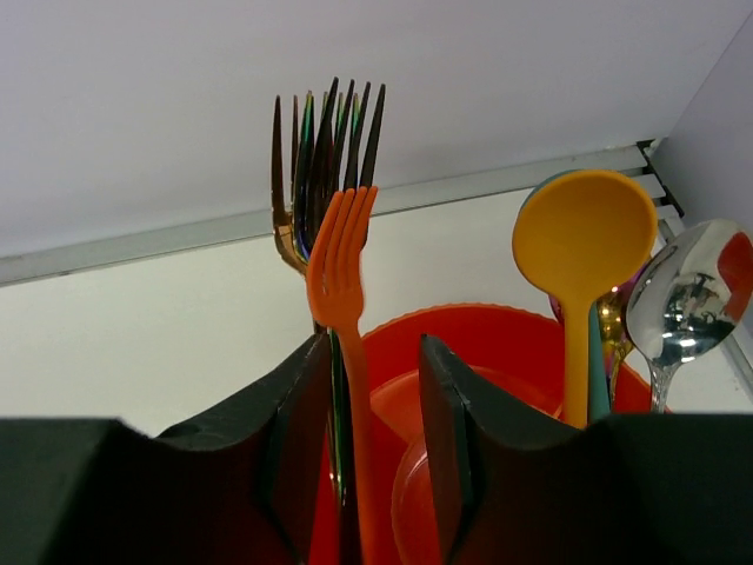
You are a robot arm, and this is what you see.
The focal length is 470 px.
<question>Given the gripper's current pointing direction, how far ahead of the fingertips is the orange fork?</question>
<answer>That'd be 1.5 centimetres.</answer>
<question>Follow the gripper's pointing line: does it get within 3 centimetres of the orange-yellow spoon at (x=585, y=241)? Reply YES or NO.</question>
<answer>NO</answer>
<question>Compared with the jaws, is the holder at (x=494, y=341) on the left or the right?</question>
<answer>Right!</answer>
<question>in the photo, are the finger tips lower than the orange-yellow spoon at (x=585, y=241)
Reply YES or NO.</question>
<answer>YES.</answer>
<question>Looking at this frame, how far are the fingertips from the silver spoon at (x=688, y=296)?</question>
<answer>My estimate: 9.5 centimetres.</answer>
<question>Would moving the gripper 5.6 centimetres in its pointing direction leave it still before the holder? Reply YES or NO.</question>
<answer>NO</answer>
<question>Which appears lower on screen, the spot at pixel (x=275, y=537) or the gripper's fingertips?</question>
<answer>In the 2D image, the spot at pixel (x=275, y=537) appears lower than the gripper's fingertips.</answer>
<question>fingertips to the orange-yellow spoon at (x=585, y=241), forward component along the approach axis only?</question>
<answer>Roughly 1.6 centimetres.</answer>
